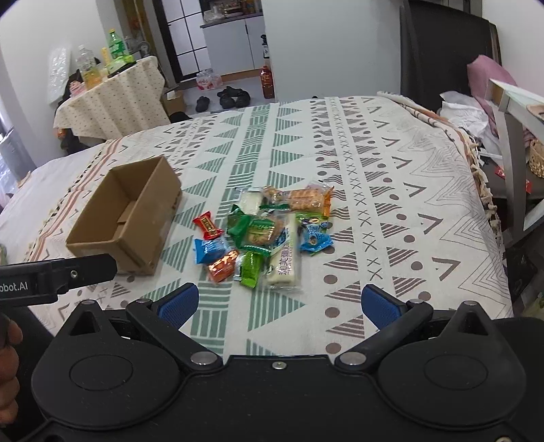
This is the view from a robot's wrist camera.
> how far away is point 263,267 from point 251,88
Give it in inches.
89.6
> Which is farther from the spot the photo was taken from, point 309,269 or point 251,88?
point 251,88
> I need to know if point 316,275 is closer than 17 in to the camera.
yes
> camera to point 329,283 distance pls
Give it in inches.
12.3
> Please report the distance between the lens and point 182,116. Give it in inches.
66.5
> Need depth of point 263,267 from the camera. Give it in inches.
12.9
> the depth at point 312,8? Give it in inches.
43.6
